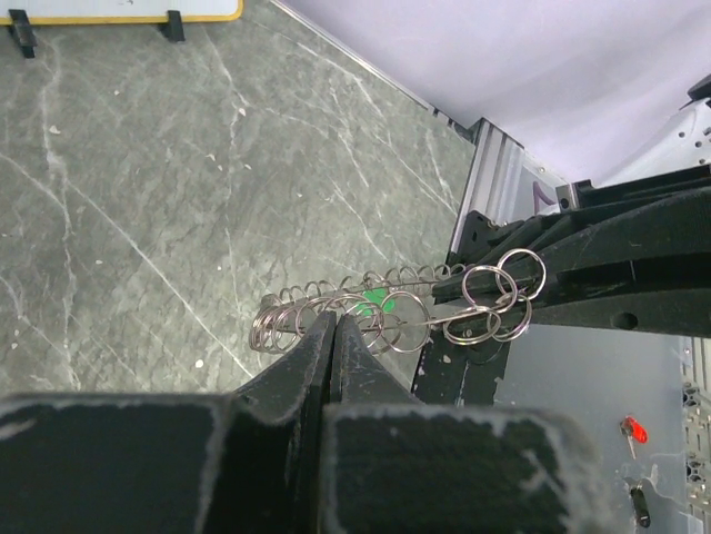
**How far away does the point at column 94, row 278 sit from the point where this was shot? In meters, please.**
0.392 m

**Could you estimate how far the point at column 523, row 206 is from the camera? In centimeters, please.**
69.9 cm

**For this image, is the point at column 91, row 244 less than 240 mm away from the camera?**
no

